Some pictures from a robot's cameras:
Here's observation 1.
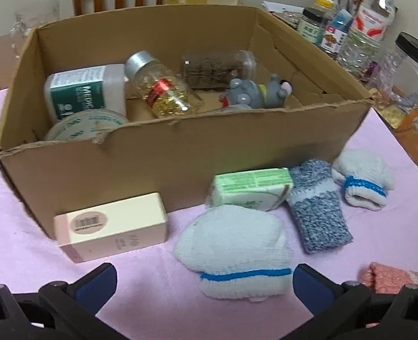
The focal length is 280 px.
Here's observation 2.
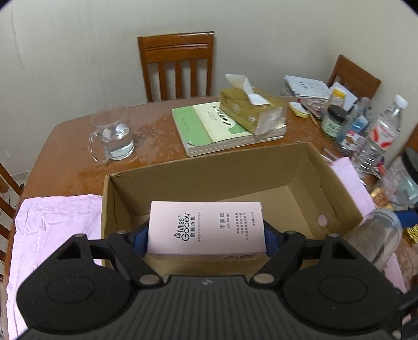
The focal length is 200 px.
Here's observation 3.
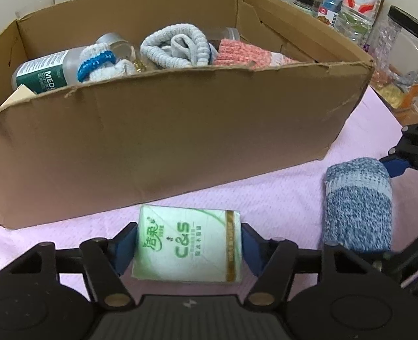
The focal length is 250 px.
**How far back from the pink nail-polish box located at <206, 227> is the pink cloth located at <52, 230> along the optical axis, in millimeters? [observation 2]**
about 126 millimetres

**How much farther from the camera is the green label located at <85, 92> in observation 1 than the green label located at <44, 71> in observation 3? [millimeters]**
70 millimetres

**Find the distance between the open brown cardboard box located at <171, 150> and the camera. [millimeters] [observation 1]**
about 166 millimetres

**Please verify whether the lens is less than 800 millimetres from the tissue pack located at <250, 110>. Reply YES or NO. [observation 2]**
YES

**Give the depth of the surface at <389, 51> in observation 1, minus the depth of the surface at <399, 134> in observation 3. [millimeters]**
94 millimetres

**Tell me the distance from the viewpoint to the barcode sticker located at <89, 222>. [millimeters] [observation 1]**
about 173 millimetres

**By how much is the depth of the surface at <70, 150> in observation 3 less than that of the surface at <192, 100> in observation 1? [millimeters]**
168 millimetres

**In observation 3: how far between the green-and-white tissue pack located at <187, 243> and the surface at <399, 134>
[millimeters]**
about 302 millimetres

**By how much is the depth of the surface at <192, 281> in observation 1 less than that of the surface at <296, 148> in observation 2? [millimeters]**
64 millimetres

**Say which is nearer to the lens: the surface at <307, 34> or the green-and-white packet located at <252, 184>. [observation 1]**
the green-and-white packet located at <252, 184>

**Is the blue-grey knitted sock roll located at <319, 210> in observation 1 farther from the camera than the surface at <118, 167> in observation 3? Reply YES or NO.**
YES

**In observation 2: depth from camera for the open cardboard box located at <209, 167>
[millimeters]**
about 246 millimetres

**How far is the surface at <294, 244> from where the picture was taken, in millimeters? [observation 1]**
about 227 millimetres

